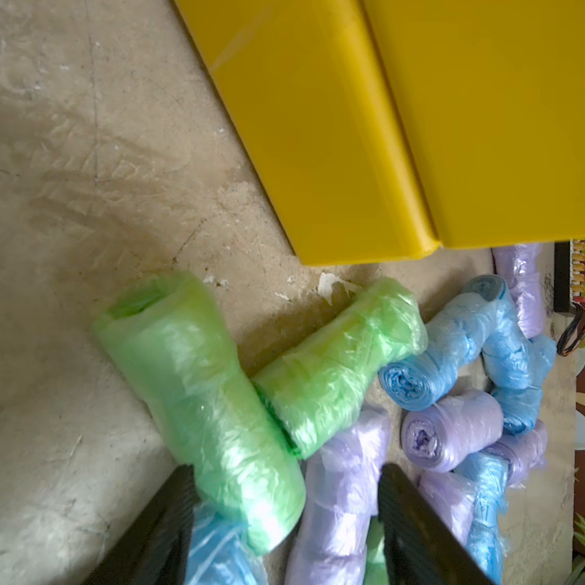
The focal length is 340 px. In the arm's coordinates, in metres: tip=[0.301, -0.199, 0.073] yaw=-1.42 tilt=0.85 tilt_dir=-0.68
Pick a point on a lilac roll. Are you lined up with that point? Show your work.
Lilac roll: at (339, 493)
Where the gripper would land if it went straight down: (230, 449)
Error right in the picture ~ 0.061 m
Error up in the picture ~ -0.035 m
Picture right, in the arm's axes = (cos(yaw), sin(yaw)) = (cos(-1.42), sin(-1.42)) = (0.150, -0.989)
Picture up, in the arm's axes = (-sin(yaw), cos(yaw)) = (0.989, 0.150)
Move = error right * picture right + error up * picture up = 0.061 * (0.150, -0.989) + (-0.035) * (0.989, 0.150) = (-0.025, -0.066) m
Goal = tip + move = (0.301, -0.199) + (-0.025, -0.066) = (0.276, -0.265) m
Distance to move = sqrt((-0.025)**2 + (-0.066)**2) = 0.071 m
Lined up (within 0.02 m)? 0.071 >= 0.02, so no
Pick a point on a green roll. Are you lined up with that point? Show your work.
Green roll: at (196, 394)
Where the gripper would land if it went straight down: (230, 449)
Error right in the picture ~ -0.013 m
Error up in the picture ~ 0.020 m
Picture right, in the arm's axes = (cos(yaw), sin(yaw)) = (cos(-1.42), sin(-1.42)) = (0.150, -0.989)
Picture up, in the arm's axes = (-sin(yaw), cos(yaw)) = (0.989, 0.150)
Move = error right * picture right + error up * picture up = -0.013 * (0.150, -0.989) + 0.020 * (0.989, 0.150) = (0.018, 0.016) m
Goal = tip + move = (0.301, -0.199) + (0.018, 0.016) = (0.319, -0.183) m
Distance to move = sqrt(0.018**2 + 0.016**2) = 0.024 m
Lined up (within 0.02 m)? 0.024 >= 0.02, so no
